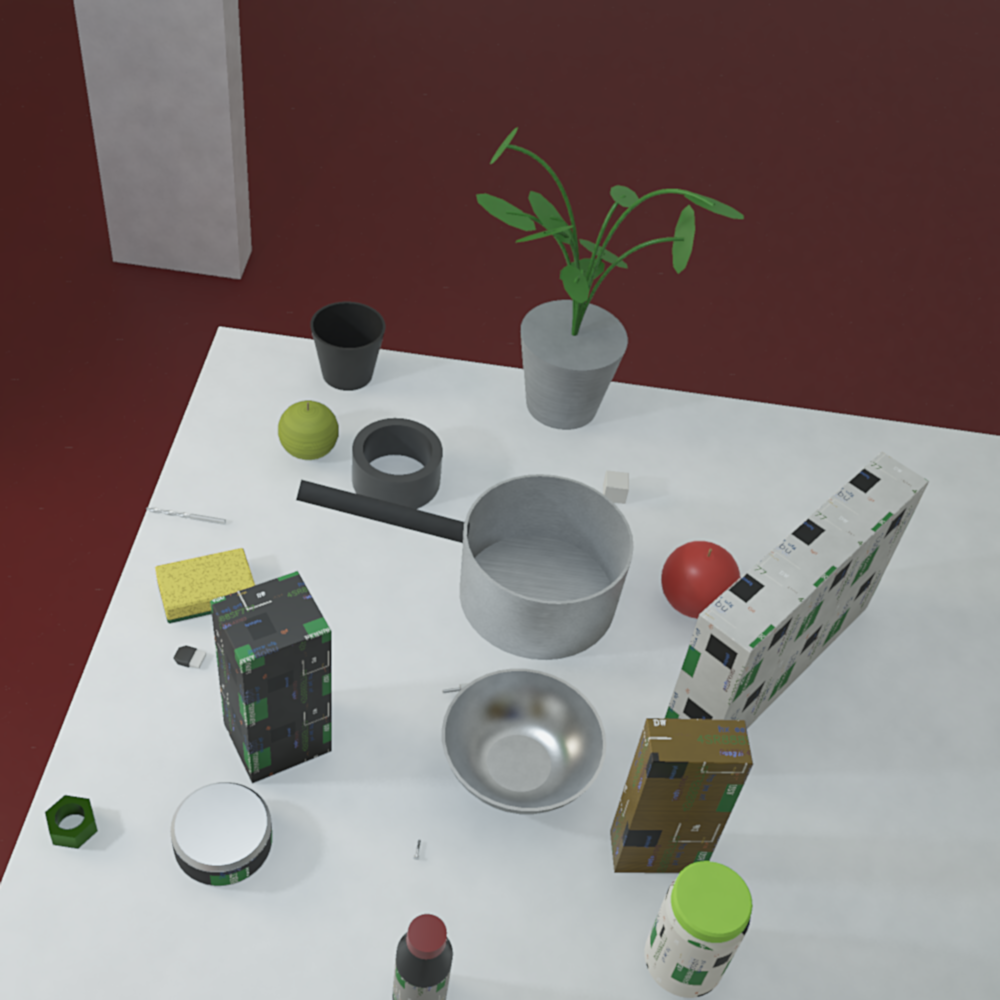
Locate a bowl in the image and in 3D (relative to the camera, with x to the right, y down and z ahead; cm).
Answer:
(523, 740), at (2.2, 22.8, 122.8)

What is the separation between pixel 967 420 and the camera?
2.695 meters

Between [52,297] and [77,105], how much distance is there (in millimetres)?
743

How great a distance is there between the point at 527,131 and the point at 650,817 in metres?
2.517

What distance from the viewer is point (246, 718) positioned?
1.094 m

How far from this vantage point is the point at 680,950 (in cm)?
102.1

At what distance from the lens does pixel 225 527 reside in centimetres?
137.6

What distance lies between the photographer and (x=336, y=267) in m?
2.839

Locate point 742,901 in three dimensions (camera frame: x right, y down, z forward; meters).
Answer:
(0.190, 0.314, 1.012)

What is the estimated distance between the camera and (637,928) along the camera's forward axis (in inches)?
43.92

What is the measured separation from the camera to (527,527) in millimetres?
1394

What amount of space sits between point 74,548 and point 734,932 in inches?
61.68

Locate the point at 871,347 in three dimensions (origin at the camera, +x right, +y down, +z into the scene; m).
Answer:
(0.812, -0.333, 2.829)

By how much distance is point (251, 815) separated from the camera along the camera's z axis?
1.114 meters

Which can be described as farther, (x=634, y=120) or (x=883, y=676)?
(x=634, y=120)

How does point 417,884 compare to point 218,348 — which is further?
point 218,348

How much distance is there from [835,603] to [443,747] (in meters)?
0.398

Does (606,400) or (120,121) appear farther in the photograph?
(120,121)

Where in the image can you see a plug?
(189, 657)
